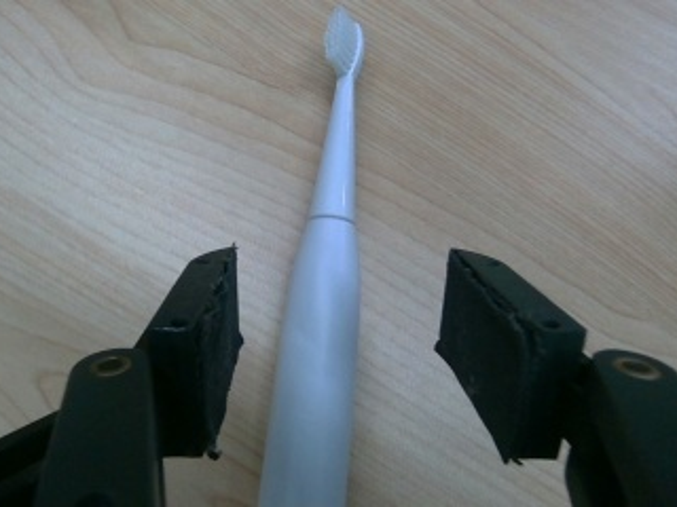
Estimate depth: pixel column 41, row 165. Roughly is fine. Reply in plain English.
Depth: 154 mm.
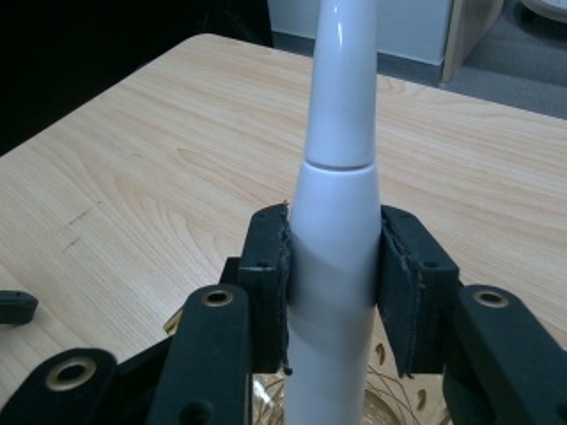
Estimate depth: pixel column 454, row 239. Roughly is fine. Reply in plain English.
Depth: 242 mm.
